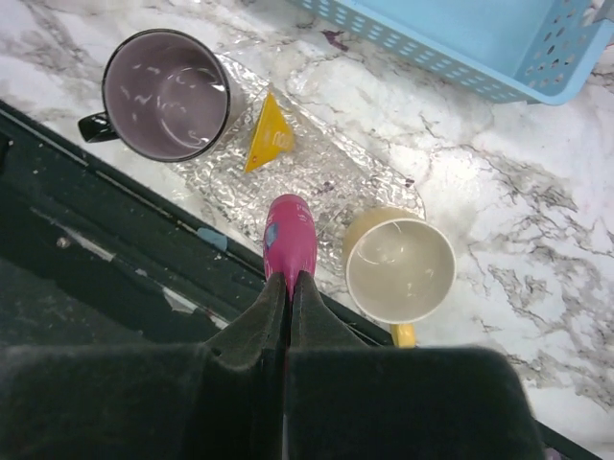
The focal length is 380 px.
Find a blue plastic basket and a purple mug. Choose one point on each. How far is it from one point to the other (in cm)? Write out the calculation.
Blue plastic basket: at (510, 50), depth: about 33.5 cm
Purple mug: at (171, 96), depth: about 33.0 cm
Offset across the image: about 30.7 cm
Depth offset = 33.5 - 33.0 = 0.5 cm
Total distance = sqrt(offset across the image^2 + depth offset^2) = sqrt(30.7^2 + 0.5^2) = 30.7 cm
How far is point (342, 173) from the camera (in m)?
0.360
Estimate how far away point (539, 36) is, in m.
0.326
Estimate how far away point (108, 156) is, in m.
0.357
